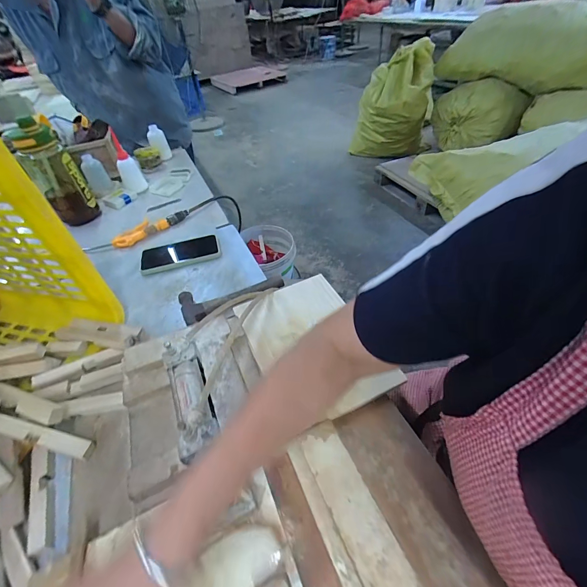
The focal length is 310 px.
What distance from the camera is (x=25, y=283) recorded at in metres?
0.526

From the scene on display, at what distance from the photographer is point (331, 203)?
2.014 m

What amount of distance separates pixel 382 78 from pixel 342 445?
2.248 metres

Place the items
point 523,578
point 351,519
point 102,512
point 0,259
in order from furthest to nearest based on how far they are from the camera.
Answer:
point 0,259 > point 102,512 > point 351,519 > point 523,578

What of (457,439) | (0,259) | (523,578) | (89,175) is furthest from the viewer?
(89,175)

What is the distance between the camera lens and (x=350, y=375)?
0.289 metres

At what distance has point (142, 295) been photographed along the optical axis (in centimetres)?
59.6

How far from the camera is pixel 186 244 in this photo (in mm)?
682

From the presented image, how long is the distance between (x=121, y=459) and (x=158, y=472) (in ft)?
0.280

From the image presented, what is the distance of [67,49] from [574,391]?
143.2cm

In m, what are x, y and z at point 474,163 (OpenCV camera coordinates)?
(0.769, -0.555, 1.321)

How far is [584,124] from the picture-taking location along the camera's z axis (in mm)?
1374

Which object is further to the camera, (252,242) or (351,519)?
(252,242)

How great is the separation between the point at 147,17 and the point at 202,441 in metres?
1.217

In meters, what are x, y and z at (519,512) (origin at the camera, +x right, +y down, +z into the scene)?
(0.138, 0.133, 0.199)

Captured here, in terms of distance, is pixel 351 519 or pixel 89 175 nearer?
pixel 351 519

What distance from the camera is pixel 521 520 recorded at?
19.9cm

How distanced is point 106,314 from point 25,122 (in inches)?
19.36

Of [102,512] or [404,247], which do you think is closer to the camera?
[102,512]

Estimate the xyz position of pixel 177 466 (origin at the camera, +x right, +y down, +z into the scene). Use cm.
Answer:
(-12.8, 18.8, 34.4)

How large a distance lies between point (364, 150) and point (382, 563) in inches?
98.11

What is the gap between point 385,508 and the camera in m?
0.338

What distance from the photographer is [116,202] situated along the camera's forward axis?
85.5cm
